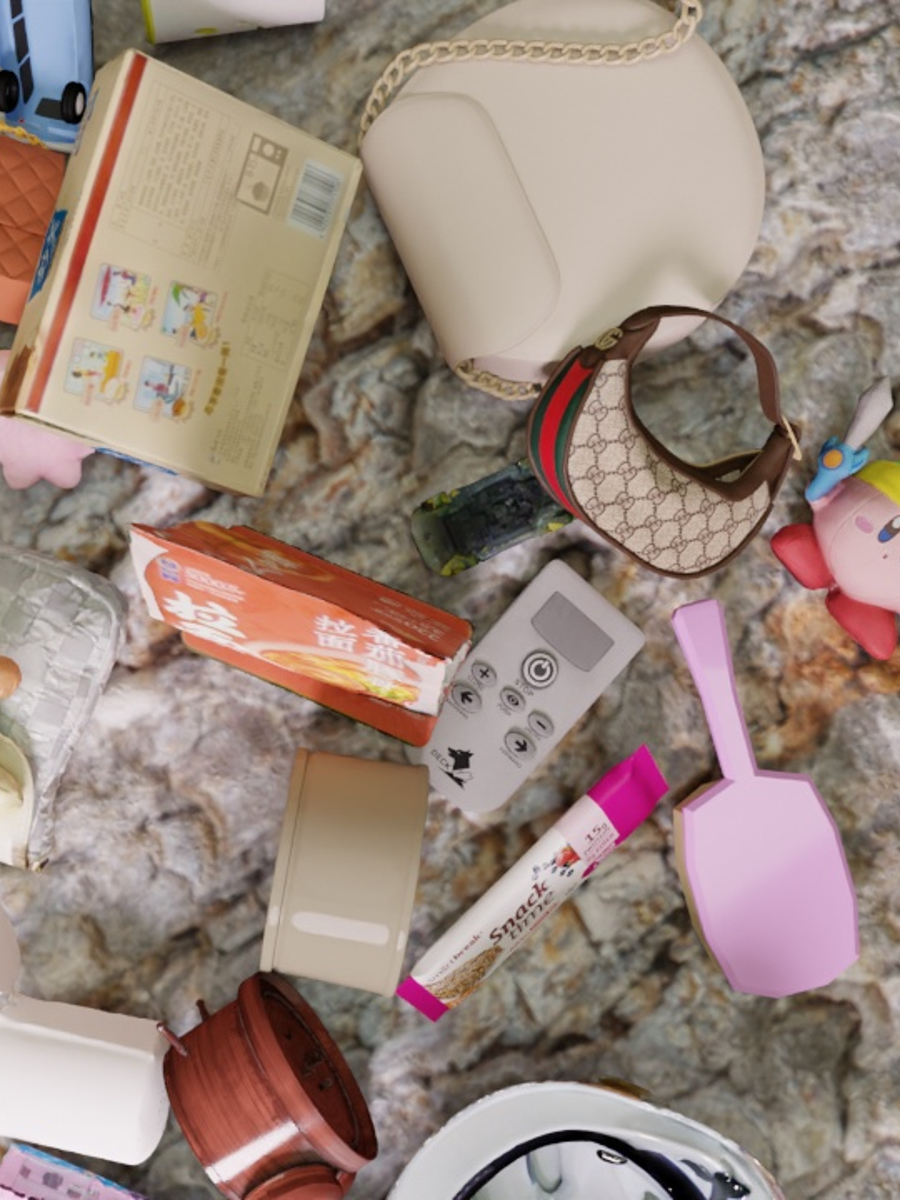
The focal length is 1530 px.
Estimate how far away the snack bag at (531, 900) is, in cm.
87.5
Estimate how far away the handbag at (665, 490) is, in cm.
86.1
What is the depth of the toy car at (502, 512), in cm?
90.1
